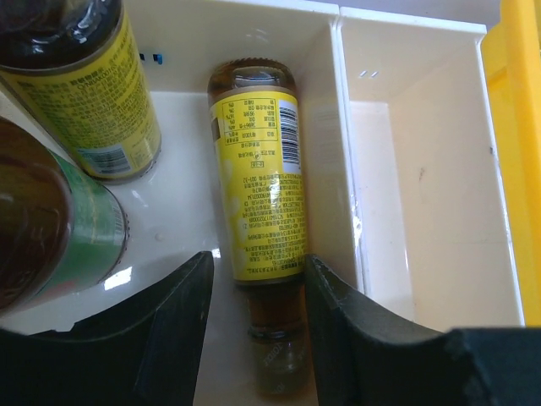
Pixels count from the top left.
Q: Forward distance along the gripper's pointing direction, fingertips to the slim yellow sauce bottle at (252, 101)? A rough figure will do.
A: 2in
